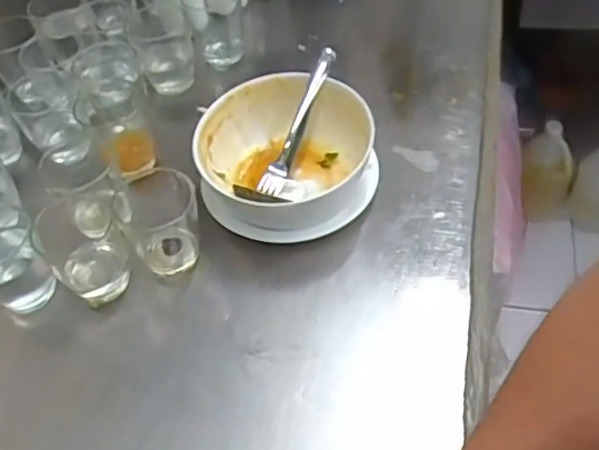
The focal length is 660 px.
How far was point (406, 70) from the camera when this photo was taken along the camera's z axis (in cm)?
83.9

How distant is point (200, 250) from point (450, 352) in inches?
10.65

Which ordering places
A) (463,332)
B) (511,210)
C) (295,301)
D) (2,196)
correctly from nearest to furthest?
1. (463,332)
2. (295,301)
3. (2,196)
4. (511,210)

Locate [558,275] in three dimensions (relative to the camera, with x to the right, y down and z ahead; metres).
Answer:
(0.687, 0.133, 1.747)

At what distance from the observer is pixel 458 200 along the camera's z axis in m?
0.707

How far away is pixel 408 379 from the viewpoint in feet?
1.905

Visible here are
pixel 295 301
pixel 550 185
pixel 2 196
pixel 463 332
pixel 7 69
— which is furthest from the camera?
pixel 550 185

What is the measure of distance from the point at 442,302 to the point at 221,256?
0.751 feet

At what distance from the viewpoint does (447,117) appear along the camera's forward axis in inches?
31.55

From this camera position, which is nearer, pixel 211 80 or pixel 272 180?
pixel 272 180

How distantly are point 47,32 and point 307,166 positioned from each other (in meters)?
0.391

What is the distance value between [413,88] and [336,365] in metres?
0.389

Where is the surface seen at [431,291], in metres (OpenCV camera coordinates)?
(0.128, 0.065, 0.638)

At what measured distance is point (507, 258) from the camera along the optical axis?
101.1cm

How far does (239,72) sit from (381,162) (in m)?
0.285

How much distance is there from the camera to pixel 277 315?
64.8 centimetres

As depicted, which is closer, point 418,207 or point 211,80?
point 418,207

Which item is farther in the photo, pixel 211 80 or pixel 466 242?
pixel 211 80

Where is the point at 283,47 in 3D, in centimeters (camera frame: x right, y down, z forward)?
(-2.5, -28.9, 107.4)

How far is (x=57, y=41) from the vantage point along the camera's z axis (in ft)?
2.795

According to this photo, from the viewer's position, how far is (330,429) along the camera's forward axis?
0.553 meters

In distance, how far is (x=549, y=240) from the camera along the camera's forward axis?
5.692 feet

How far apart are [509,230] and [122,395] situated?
679 mm
